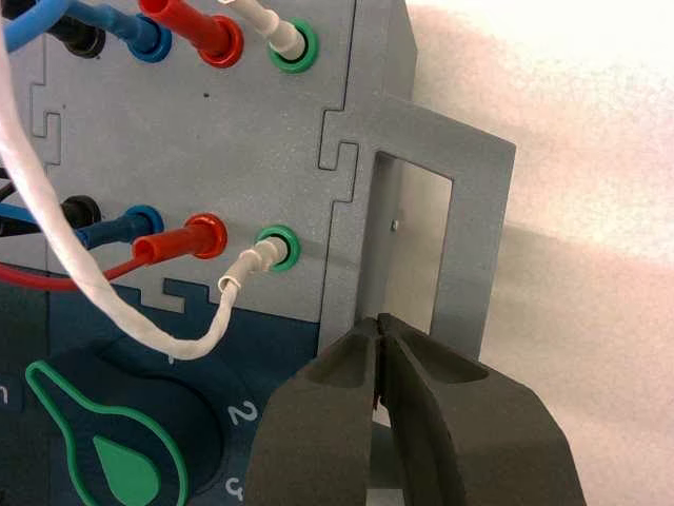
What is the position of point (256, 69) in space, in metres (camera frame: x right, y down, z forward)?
(-0.023, -0.052, 0.126)

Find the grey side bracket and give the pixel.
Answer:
(435, 242)

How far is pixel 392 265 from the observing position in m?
0.214

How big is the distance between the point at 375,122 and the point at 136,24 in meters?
0.070

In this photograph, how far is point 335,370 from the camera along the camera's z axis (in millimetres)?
95

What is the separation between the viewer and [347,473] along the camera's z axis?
6.9 centimetres

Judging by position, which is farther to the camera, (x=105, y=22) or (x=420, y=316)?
(x=420, y=316)

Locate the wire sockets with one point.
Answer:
(278, 247)

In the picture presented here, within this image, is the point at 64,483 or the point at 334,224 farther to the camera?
the point at 64,483

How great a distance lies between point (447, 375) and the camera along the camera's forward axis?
9.1cm

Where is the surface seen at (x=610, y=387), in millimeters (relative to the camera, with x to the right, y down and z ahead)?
(125, 61, 199)

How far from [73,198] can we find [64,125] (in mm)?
24

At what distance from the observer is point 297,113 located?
126mm

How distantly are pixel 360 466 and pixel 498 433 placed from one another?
0.023 m

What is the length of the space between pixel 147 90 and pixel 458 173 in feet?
0.312

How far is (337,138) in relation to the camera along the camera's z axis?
4.90 inches

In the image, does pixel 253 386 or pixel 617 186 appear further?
pixel 617 186

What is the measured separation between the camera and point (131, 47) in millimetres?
130

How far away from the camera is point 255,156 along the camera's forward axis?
0.131 m
